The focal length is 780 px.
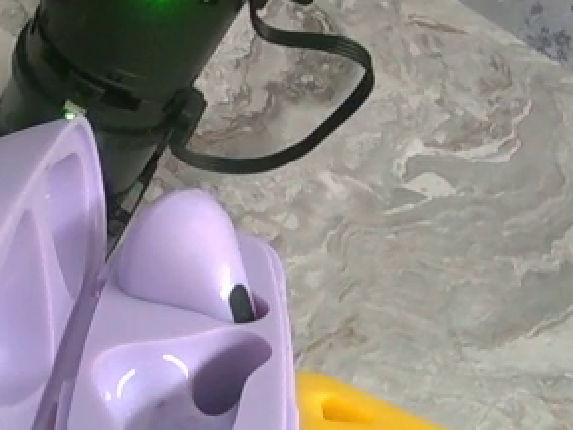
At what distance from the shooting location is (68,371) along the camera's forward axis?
72 millimetres

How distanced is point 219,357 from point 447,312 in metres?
0.375

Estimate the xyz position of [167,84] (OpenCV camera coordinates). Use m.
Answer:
(-0.036, -0.039, 0.230)

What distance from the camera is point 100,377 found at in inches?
2.73

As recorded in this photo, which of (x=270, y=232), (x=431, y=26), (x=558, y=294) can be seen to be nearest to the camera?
(x=270, y=232)

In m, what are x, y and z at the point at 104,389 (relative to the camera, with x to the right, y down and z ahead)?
(-0.016, 0.015, 0.069)

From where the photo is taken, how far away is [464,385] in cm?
41.2

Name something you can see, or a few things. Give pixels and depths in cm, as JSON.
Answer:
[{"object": "purple earbud", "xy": [185, 246], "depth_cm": 7.9}, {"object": "purple charging case", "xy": [165, 417], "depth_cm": 7.2}]

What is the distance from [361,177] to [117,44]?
0.935 ft

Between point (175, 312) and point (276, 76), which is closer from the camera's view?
point (175, 312)

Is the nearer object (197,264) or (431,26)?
(197,264)

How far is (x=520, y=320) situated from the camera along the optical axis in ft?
1.493

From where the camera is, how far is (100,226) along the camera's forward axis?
91 mm

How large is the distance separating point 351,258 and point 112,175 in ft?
0.680

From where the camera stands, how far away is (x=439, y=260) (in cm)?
46.1

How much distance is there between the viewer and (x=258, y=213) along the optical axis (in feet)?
1.418

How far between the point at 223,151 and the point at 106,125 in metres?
0.215

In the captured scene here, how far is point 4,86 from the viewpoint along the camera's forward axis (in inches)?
10.51
